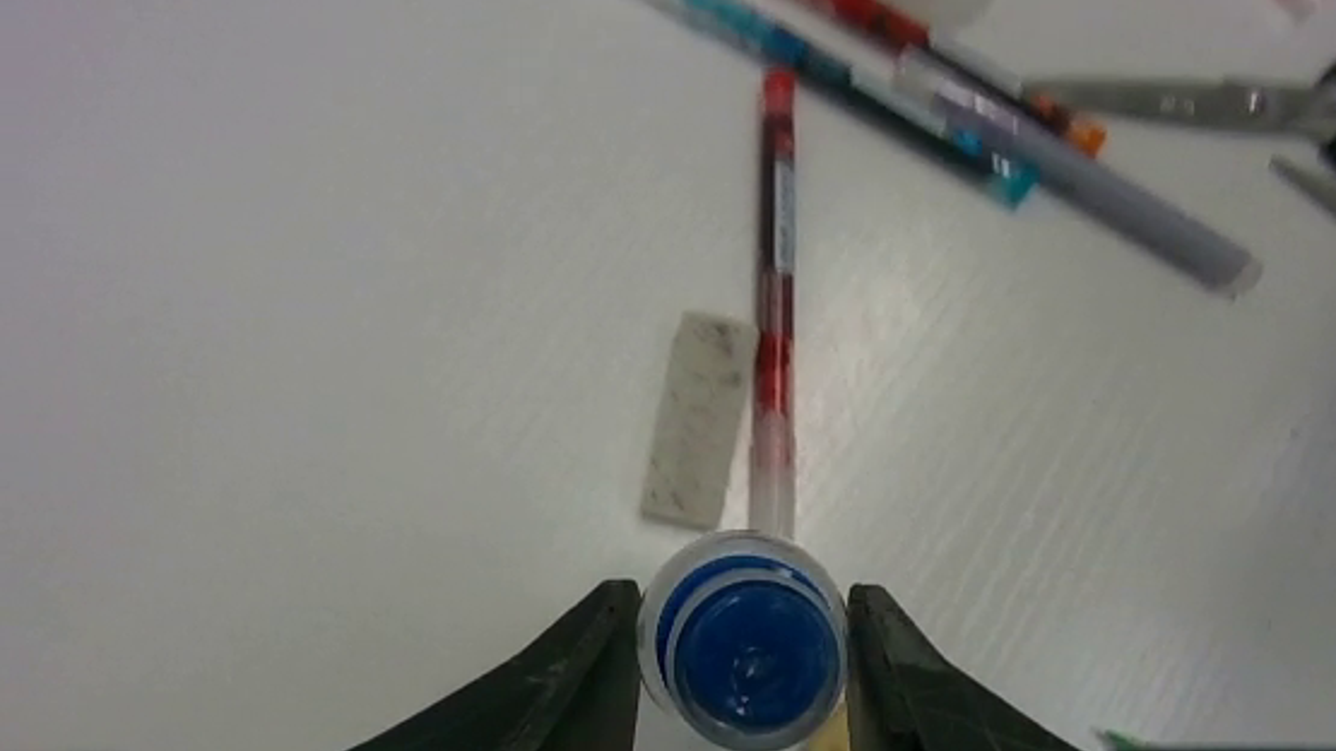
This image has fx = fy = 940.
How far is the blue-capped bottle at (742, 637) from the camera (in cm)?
14.4
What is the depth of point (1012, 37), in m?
0.273
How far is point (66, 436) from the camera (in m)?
0.229
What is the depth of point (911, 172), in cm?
26.4
